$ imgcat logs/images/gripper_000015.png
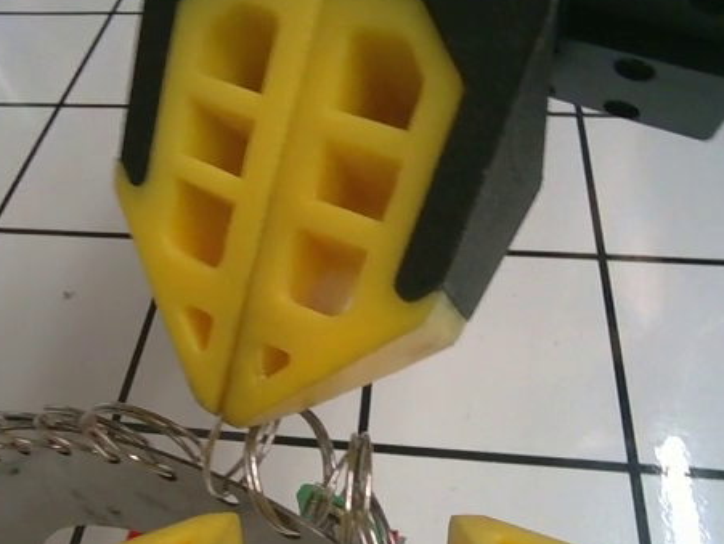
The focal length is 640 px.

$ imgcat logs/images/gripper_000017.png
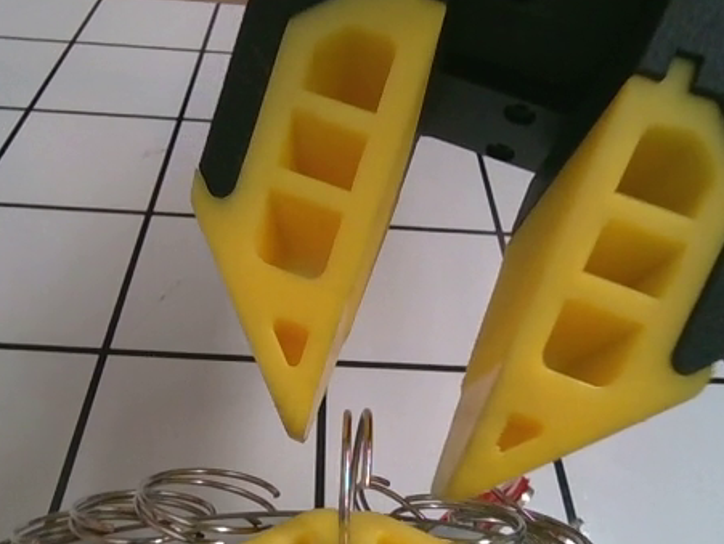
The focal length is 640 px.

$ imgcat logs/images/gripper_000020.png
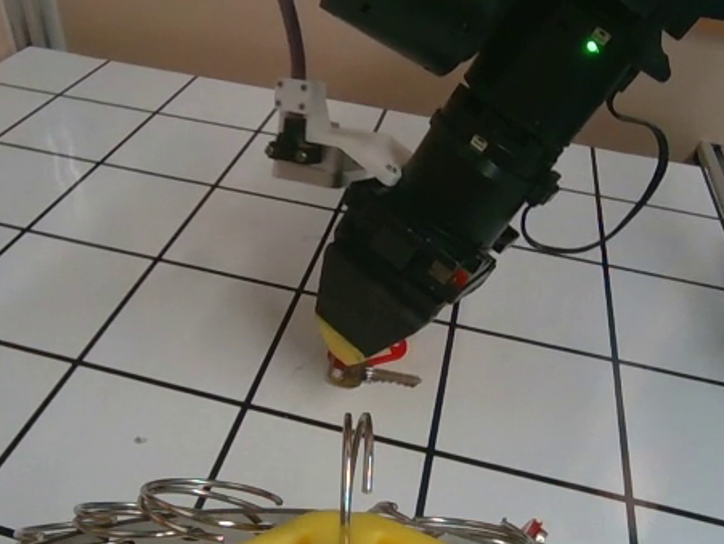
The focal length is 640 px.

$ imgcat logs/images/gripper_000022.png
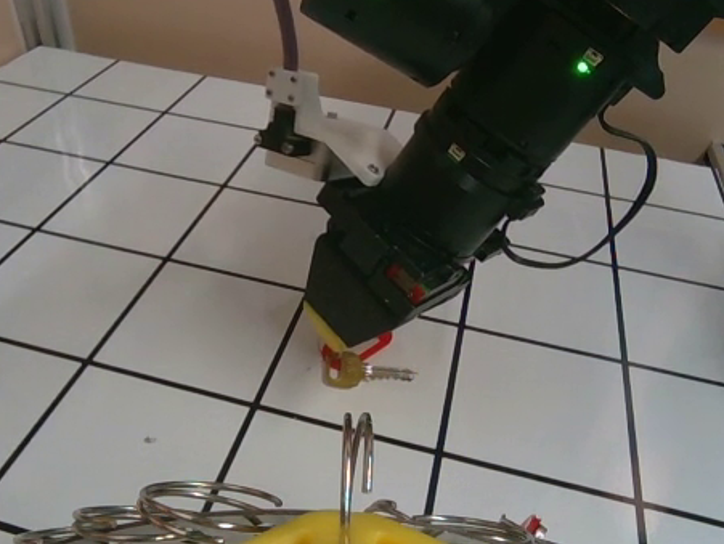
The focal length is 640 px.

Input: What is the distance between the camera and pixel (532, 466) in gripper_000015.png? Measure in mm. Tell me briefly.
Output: Its depth is about 232 mm.
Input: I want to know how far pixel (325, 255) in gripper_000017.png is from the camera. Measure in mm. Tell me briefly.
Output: Looks like 97 mm.
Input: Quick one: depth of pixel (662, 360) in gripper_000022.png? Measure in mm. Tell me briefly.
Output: It's roughly 391 mm from the lens.
